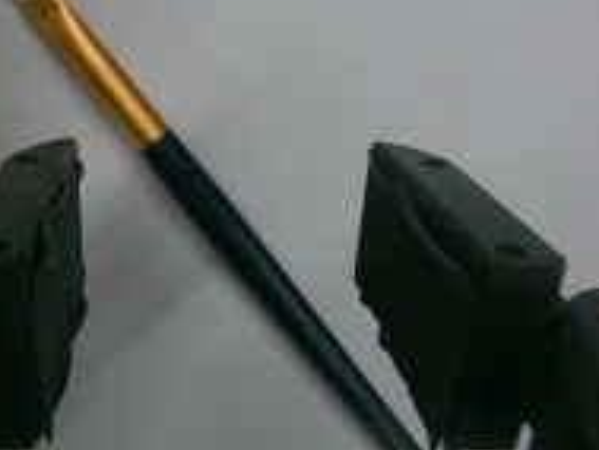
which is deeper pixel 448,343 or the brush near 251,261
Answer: The brush near 251,261.
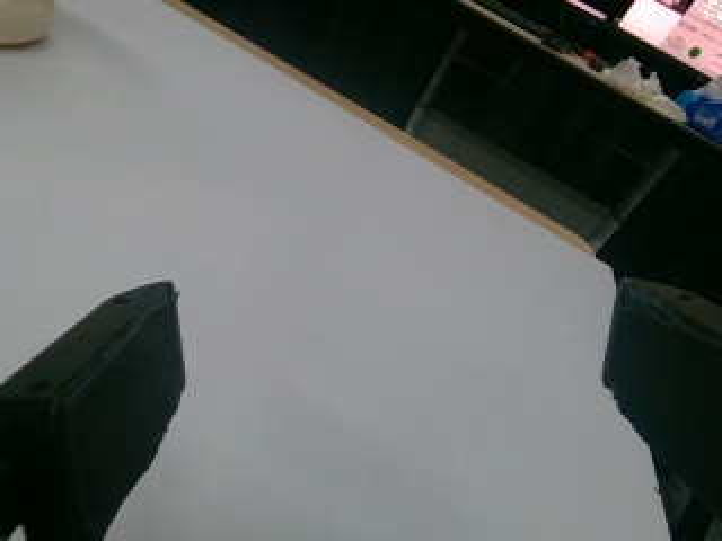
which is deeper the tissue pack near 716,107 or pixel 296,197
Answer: The tissue pack near 716,107.
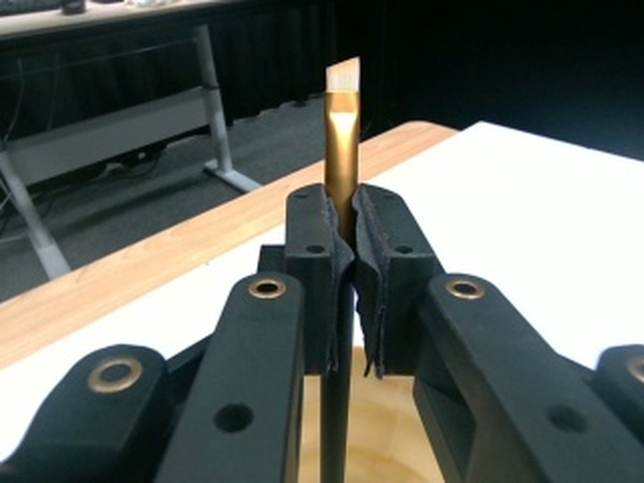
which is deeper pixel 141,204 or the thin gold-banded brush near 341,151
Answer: Pixel 141,204.
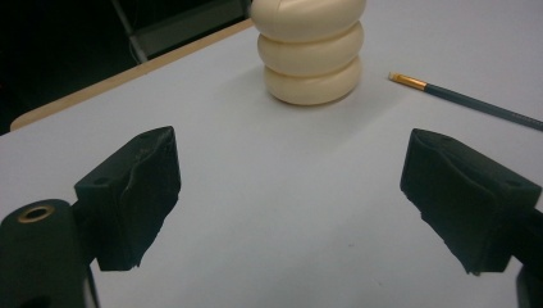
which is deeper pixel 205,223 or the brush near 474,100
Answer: The brush near 474,100.
